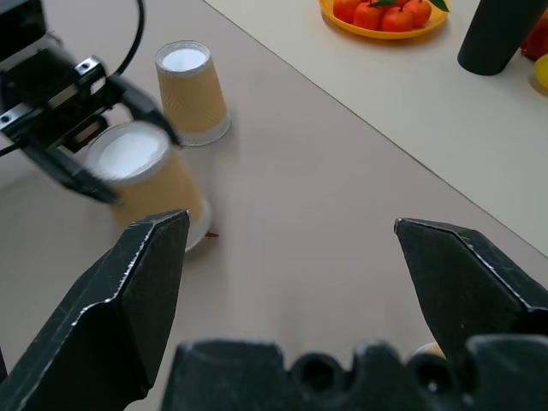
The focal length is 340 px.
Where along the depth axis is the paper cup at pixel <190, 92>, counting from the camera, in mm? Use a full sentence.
The paper cup at pixel <190, 92> appears at a camera distance of 320 mm.
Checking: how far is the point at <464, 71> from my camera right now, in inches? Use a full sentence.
Along the camera's viewing axis, the point at <464, 71> is 18.9 in out.
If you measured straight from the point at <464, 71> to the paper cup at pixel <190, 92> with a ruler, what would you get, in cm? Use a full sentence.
The distance separating the point at <464, 71> and the paper cup at pixel <190, 92> is roughly 39.8 cm.
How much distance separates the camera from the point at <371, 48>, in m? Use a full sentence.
The camera sees the point at <371, 48> at a depth of 0.508 m.
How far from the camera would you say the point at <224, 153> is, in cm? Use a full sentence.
The z-distance from the camera to the point at <224, 153> is 38.1 cm.
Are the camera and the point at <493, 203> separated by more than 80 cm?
No
